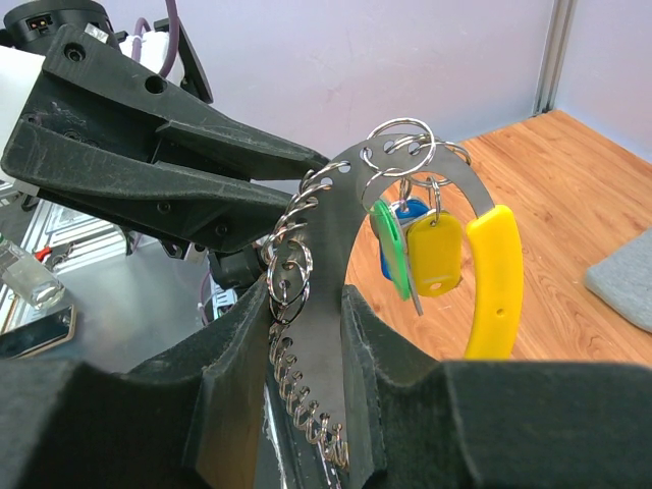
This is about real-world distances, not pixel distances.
What's the straight distance from the point at (327, 372) over to the point at (326, 395)? A rough figure will do. Answer: About 1 centimeter
What's the camera's distance to the point at (327, 306)? A rough figure will do. Answer: About 14 centimeters
Can you tell me whether the point at (53, 314) or the point at (232, 373) is closer to the camera? Answer: The point at (232, 373)
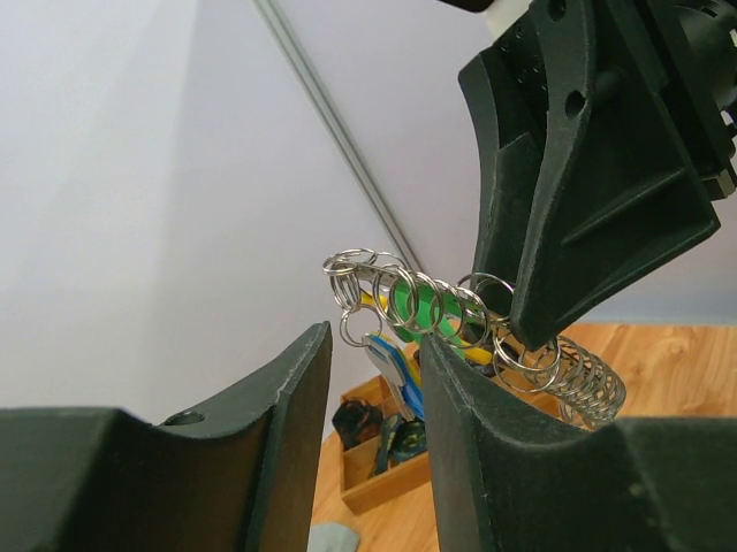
What's the straight distance from the point at (532, 329) over to the point at (113, 237)? A rough figure will do. Answer: About 72 centimeters
What's the camera's distance to the point at (532, 329)? A rough figure will do. Answer: About 15 centimeters
Can you tell me whether the point at (540, 68) or the point at (113, 237) is closer to the camera? Answer: The point at (540, 68)
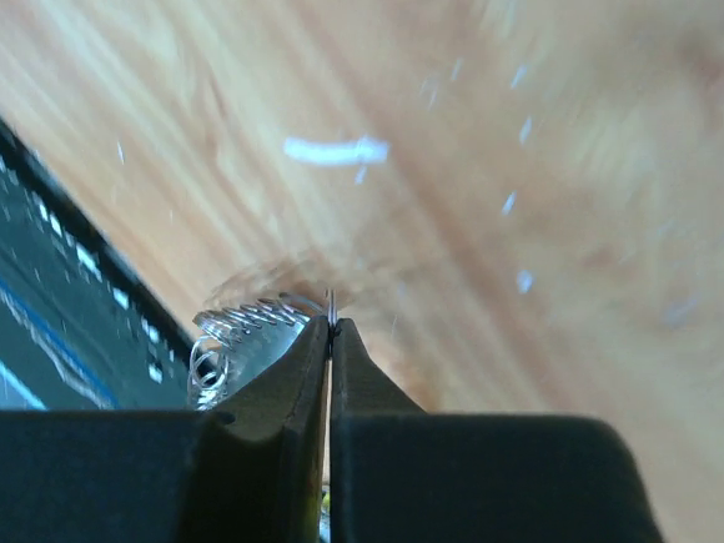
What's the straight distance from the point at (109, 300) over to the point at (524, 40)? A rough figure will do. Answer: About 20 centimeters
What's the camera's distance to the point at (181, 146)? A rough figure will do. Answer: About 17 centimeters
Can you tell me whether the point at (357, 34) or the point at (166, 180) is closer to the camera? Answer: The point at (357, 34)
